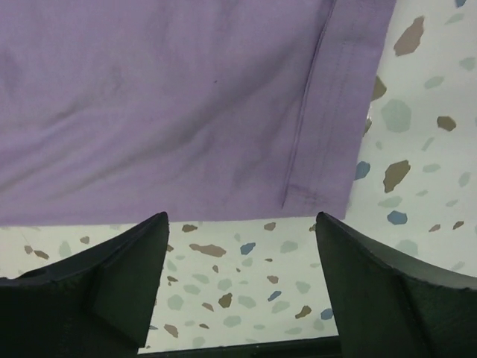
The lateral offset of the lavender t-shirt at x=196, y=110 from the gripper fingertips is 3.2 cm left.
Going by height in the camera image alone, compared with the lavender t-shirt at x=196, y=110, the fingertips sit lower.
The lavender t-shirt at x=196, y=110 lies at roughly 20.0 cm from the camera.
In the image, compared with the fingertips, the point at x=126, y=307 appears lower.
